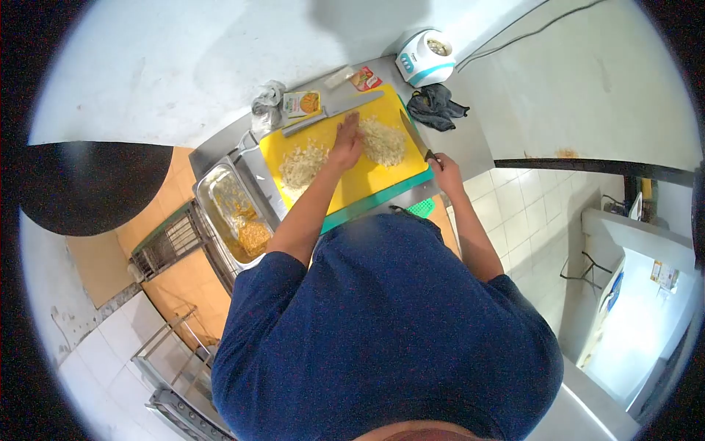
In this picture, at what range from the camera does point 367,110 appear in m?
0.590

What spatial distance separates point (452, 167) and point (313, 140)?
39.6cm

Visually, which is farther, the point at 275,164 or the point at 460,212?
the point at 275,164

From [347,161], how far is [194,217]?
1.407 meters

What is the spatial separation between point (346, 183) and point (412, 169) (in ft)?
0.666

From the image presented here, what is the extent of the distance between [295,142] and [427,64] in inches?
17.45

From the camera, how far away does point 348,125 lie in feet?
1.964

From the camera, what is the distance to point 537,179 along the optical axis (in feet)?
5.384

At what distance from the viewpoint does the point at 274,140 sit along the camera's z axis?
1.927ft

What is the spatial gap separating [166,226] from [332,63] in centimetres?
174.7

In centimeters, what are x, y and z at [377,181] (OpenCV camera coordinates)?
(3.4, -11.3, 66.2)

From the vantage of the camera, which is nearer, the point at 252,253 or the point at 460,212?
the point at 460,212

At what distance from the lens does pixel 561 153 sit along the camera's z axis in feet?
1.929

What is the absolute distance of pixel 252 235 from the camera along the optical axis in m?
0.656

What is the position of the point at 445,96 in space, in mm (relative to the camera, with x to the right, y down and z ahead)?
(260, -404, 626)

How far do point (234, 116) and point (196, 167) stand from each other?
0.722 ft

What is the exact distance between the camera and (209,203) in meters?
0.608

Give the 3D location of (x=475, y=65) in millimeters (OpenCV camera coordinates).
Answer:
(460, -646, 701)

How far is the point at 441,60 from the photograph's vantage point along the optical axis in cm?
49.8

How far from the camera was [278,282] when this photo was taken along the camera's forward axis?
0.314 meters
